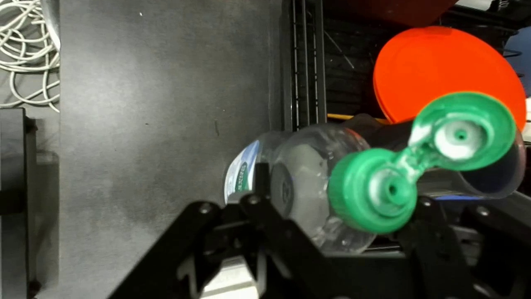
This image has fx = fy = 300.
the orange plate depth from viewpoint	332 mm
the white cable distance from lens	1053 mm
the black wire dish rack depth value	353 mm
